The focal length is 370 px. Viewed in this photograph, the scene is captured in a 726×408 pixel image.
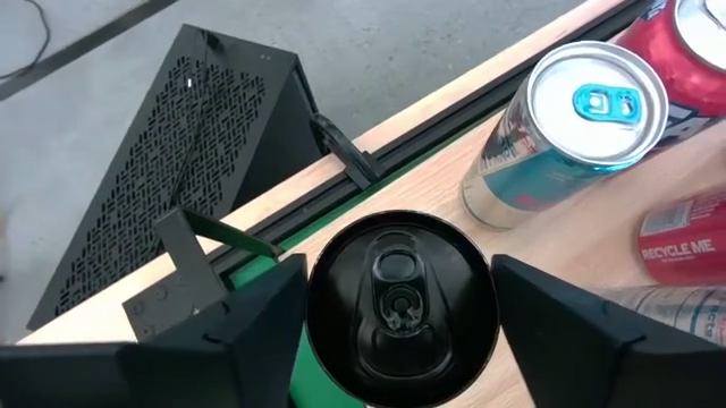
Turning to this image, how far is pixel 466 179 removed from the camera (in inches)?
9.87

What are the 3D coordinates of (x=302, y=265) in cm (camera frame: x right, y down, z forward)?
(-1.7, 1.5, 9.8)

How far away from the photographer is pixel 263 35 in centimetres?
134.4

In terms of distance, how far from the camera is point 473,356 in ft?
0.32

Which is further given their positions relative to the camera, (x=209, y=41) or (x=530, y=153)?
(x=209, y=41)

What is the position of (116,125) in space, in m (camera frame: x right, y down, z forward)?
(-0.899, -0.297, 1.308)

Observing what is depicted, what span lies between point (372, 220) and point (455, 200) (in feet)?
0.56

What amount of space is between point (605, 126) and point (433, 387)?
4.64 inches

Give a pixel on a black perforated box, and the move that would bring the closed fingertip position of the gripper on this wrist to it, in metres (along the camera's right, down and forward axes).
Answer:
[170,159], offset (-0.342, -0.101, 0.510)

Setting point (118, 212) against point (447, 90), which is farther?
point (118, 212)

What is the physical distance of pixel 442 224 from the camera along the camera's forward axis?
10.9cm

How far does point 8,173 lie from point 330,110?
1.16 m

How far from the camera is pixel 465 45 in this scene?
127.5cm

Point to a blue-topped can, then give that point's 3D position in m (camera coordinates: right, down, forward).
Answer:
[579,125], at (0.083, -0.032, 0.143)

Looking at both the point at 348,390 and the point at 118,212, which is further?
the point at 118,212

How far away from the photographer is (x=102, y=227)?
0.60 m

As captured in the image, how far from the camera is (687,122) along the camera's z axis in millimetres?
184

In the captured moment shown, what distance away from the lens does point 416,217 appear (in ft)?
0.36

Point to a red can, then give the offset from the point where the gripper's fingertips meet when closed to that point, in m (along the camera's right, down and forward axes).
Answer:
(681, 45), offset (0.129, -0.090, 0.051)

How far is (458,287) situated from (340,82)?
4.102 ft
